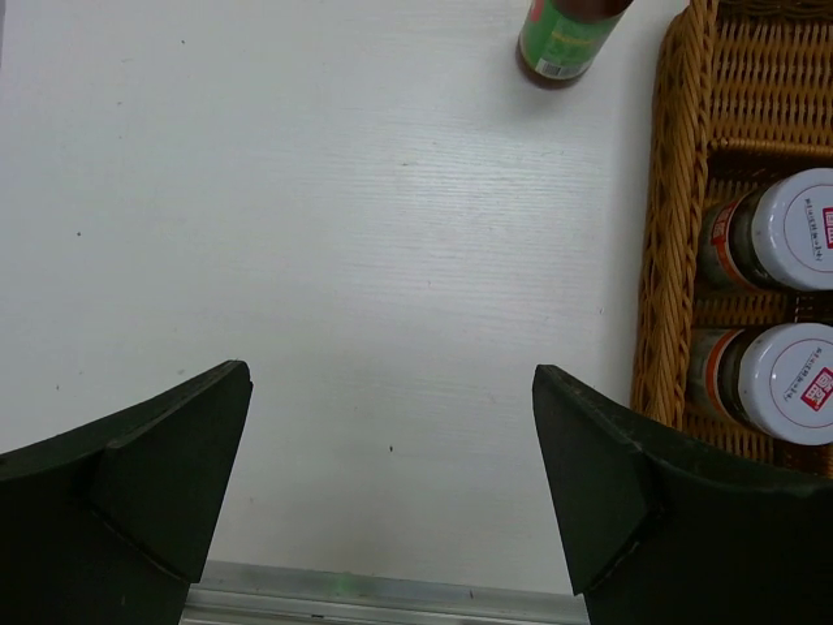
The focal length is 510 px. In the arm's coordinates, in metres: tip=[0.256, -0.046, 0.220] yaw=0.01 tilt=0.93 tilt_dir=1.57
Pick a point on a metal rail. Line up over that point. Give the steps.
Metal rail: at (365, 593)
Where the gripper would land: (400, 353)
Gap right in the image ≈ -0.025 m
Gap up in the image ≈ -0.170 m
Image right, in the arm's axes = (cos(yaw), sin(yaw)) = (cos(0.01), sin(0.01)) = (1.000, 0.010)
Image up, in the arm's axes = (-sin(yaw), cos(yaw)) = (-0.010, 1.000)
Move = gap right · image right + gap up · image up = -0.025 · (1.000, 0.010) + (-0.170) · (-0.010, 1.000) = (-0.023, -0.170) m
Target = tip + move = (0.256, -0.046) + (-0.023, -0.170) = (0.233, -0.216) m
Length of the move = √((-0.023)² + (-0.170)²) = 0.172 m
Already lined up (within 0.02 m)? 0.172 ≥ 0.02, so no
